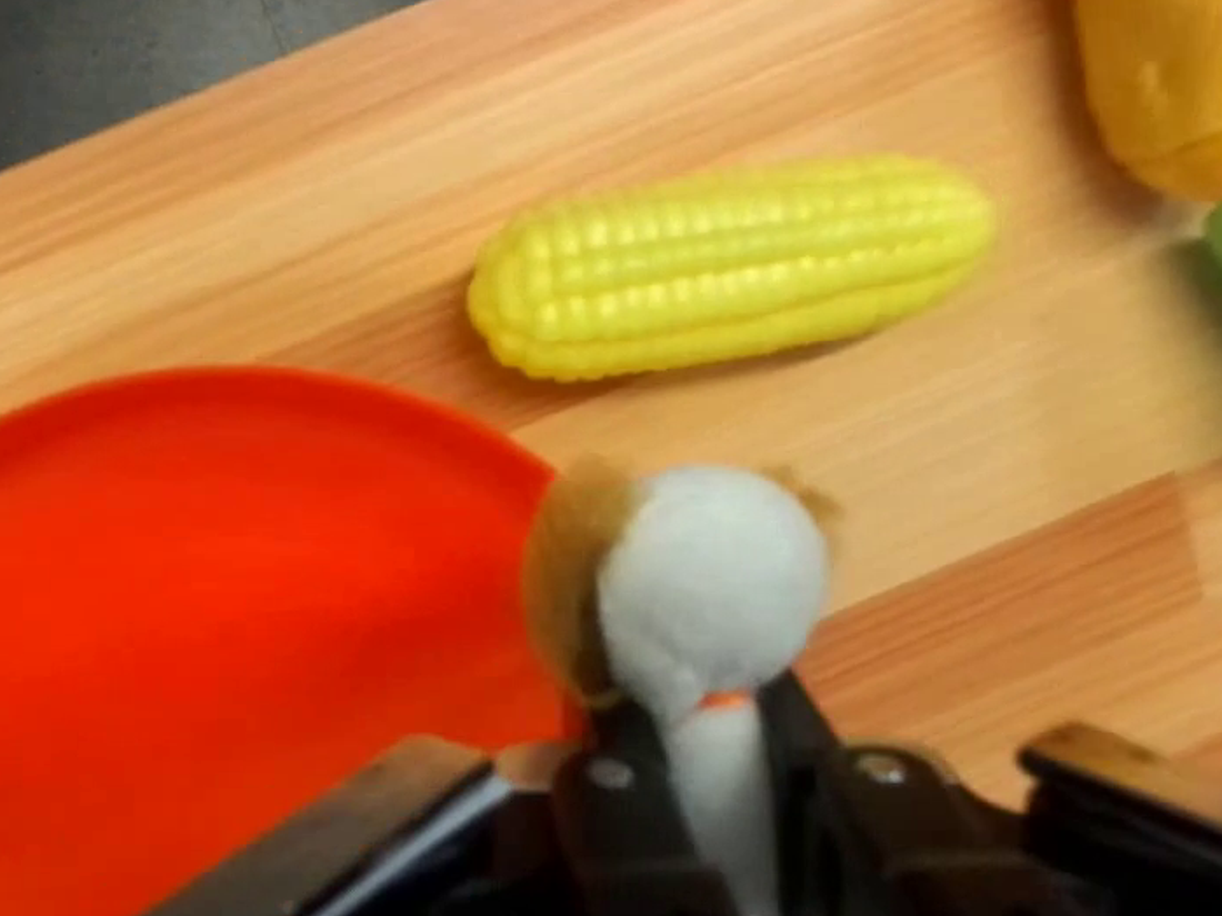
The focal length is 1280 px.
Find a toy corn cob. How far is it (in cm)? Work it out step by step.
Position in the image: (735, 271)
Edge pixels: (467, 313), (993, 217)
Size in pixels = √((993 - 467)² + (313 - 217)²) = 535 px
Real size ≈ 9.6 cm
Depth = focal length × real size / size in pixels = 1280 × 9.6 / 535 = 23.0 cm
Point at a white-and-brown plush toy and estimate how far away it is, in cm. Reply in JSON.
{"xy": [714, 581], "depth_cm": 14.8}
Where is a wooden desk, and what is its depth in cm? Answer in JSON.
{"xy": [997, 492], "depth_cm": 25.6}
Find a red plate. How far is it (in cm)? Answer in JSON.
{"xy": [121, 686], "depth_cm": 24.7}
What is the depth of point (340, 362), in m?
0.24
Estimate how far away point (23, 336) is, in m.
0.23
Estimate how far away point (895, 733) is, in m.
0.26
